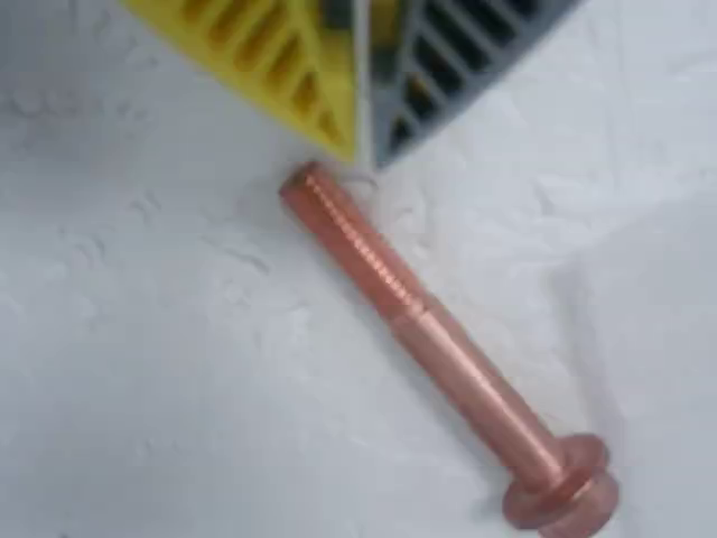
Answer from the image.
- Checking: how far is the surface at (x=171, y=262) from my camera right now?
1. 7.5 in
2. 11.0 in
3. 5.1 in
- 3.
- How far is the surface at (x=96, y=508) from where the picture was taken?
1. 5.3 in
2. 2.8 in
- 1.
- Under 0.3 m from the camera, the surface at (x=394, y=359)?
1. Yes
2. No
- 1.
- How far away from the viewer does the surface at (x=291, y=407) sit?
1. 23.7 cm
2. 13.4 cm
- 2.
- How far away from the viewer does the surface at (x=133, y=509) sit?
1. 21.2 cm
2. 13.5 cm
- 2.
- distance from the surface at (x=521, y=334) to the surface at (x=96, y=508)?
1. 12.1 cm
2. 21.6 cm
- 1.
